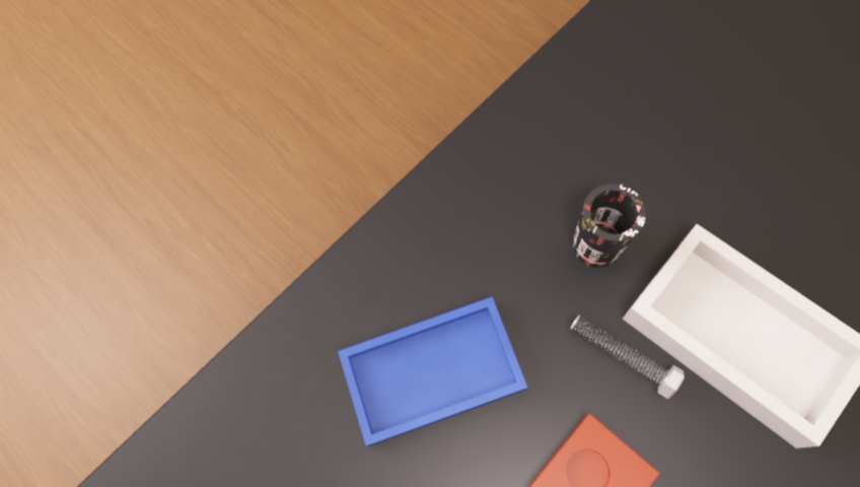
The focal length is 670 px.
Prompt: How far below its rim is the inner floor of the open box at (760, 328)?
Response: 0.022 meters

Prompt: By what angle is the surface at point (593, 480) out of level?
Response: 0°

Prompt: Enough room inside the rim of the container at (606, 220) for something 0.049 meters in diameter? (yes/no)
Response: no

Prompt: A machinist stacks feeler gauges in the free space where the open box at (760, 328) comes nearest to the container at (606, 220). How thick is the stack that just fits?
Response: 0.027 meters

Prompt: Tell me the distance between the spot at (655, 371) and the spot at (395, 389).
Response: 0.174 meters

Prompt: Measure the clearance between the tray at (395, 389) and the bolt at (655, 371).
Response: 0.043 meters

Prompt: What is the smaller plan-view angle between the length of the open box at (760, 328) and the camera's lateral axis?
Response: 40°

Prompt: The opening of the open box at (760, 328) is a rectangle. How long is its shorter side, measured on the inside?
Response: 0.059 meters

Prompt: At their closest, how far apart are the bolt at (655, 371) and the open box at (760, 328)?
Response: 0.007 meters

